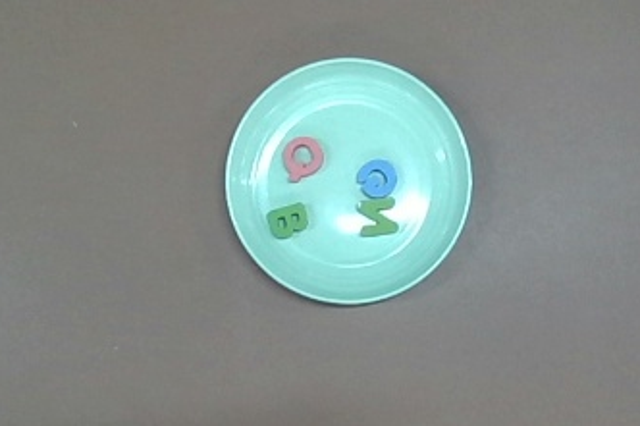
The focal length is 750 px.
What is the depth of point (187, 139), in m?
0.622
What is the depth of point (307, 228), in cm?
61.6
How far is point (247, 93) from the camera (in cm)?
62.2
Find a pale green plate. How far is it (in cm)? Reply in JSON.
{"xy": [373, 211], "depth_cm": 61.5}
